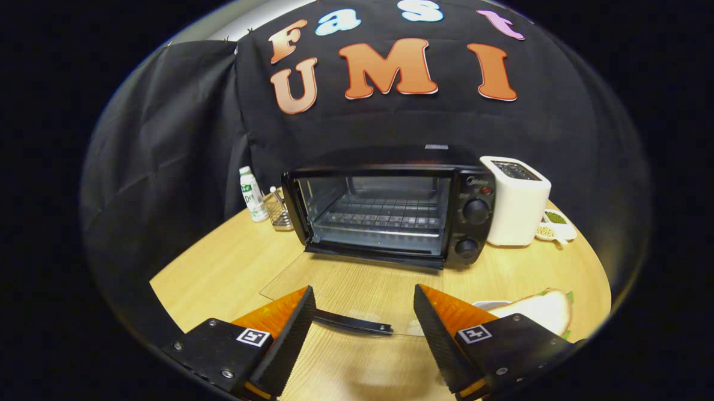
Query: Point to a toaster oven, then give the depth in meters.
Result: (390, 210), 0.424m
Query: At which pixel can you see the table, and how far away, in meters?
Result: (226, 267), 0.343m
